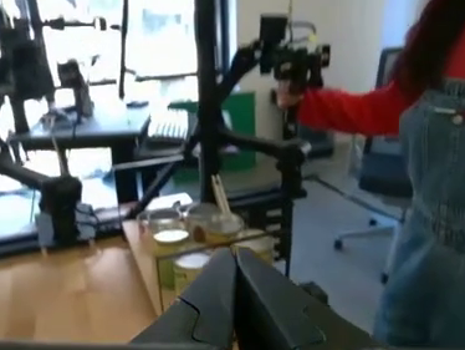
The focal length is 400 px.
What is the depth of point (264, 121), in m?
3.560
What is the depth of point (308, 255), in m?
2.440
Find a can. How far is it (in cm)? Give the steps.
Pixel: (169, 239)
Opposite edges: (171, 229), (171, 288)
Span in the image = 288 - 229 = 59 px
True span ≈ 9.9 cm
Distance = focal length · true span / span in the image = 400 · 9.9 / 59 = 67.1 cm
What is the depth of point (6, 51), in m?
0.766
